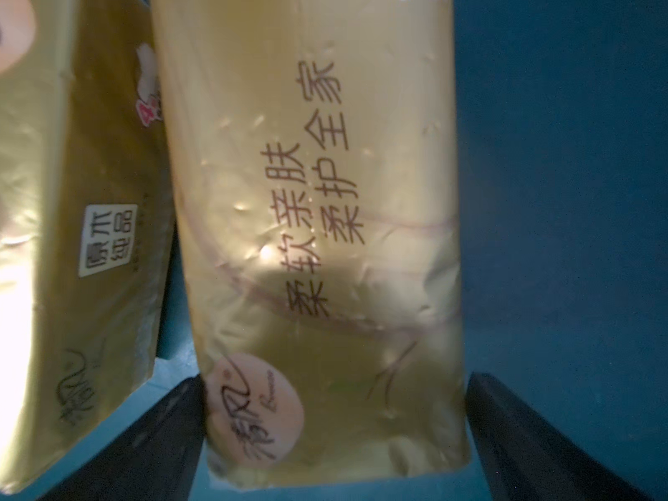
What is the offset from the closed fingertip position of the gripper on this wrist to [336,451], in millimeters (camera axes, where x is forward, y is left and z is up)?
(-11, 0, -8)

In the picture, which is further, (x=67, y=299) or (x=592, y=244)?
(x=592, y=244)

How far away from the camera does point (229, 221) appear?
76 mm

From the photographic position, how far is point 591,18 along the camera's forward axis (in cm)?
13.1

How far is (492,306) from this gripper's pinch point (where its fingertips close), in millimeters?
100

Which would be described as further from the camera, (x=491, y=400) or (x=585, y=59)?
(x=585, y=59)

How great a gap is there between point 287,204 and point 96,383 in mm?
111

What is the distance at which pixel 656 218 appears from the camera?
0.141 metres

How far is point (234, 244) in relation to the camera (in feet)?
0.253

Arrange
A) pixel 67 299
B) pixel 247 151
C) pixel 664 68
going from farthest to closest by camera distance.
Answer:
1. pixel 664 68
2. pixel 67 299
3. pixel 247 151

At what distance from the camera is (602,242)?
5.65 inches

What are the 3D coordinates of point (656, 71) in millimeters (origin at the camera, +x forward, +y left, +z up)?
(133, -157, 81)

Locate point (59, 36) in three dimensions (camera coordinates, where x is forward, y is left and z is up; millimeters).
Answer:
(76, 77, 56)

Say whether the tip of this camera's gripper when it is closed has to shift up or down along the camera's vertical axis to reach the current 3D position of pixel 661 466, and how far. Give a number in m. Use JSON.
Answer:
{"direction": "down", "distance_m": 0.061}

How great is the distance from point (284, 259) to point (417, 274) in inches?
1.44

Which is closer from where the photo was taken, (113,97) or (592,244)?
(113,97)

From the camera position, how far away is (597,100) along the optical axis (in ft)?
0.444

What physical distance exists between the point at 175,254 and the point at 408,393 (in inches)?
5.39

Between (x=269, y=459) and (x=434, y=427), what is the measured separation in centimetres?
5.0

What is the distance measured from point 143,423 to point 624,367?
21.6 centimetres

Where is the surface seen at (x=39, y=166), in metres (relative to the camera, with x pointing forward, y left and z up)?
(0.081, 0.086, 0.023)

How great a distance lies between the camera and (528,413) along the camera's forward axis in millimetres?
76

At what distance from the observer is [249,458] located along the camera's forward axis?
3.43 inches

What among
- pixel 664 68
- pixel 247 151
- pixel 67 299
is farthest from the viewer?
pixel 664 68

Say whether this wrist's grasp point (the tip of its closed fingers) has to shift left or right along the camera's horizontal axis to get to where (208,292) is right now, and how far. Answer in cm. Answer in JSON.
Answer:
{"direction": "left", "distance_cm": 3.6}

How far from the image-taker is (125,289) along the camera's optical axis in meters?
0.122

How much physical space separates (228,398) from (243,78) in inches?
3.31
